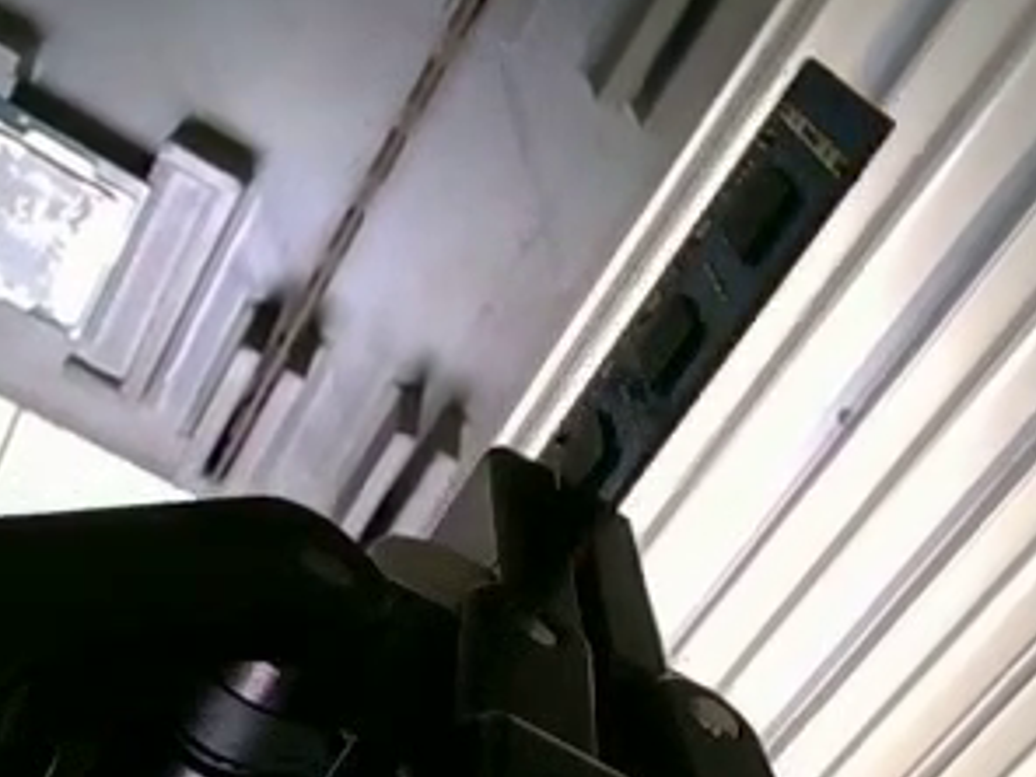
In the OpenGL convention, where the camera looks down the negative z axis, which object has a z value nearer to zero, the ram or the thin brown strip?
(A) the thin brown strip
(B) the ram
(B)
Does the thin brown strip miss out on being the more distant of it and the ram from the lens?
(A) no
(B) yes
(A)
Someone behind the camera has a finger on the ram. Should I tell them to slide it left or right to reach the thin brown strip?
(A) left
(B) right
(A)
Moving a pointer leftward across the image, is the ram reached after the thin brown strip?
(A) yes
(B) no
(B)
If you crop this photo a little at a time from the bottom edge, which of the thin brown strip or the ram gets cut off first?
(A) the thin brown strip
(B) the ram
(B)
